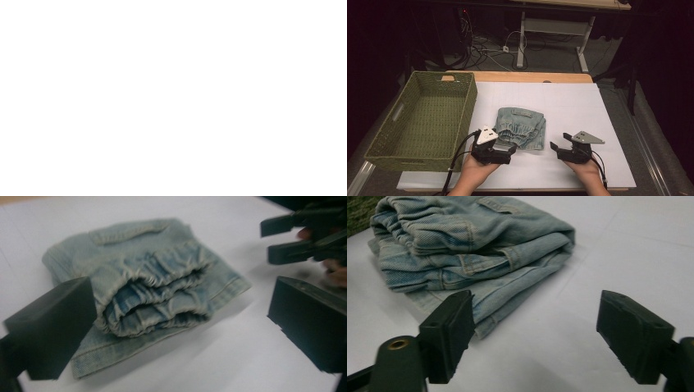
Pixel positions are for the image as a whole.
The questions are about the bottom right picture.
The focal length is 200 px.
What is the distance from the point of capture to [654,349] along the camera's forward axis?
6.8 cm

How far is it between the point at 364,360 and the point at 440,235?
0.377 feet

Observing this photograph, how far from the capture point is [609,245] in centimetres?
22.5

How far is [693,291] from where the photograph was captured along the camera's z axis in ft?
0.56

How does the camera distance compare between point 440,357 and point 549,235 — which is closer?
point 440,357

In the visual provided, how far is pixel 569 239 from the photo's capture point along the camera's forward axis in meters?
0.20

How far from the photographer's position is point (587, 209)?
0.29 meters

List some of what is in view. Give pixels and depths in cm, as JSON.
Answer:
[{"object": "jeans", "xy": [465, 239], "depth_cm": 15.9}]

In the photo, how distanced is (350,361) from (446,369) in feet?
0.44

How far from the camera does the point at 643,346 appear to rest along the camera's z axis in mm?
69

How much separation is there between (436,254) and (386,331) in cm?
8.0

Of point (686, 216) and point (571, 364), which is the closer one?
point (571, 364)

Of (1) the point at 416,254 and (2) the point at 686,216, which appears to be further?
(2) the point at 686,216

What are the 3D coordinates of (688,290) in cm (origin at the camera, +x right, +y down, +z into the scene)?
(15.0, -0.3, 17.2)

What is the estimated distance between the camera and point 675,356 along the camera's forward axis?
0.207ft

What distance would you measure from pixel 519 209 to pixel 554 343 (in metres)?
0.15

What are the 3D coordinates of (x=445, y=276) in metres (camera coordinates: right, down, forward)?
(-0.064, -0.015, 0.166)

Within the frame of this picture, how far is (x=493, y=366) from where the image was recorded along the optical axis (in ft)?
0.45
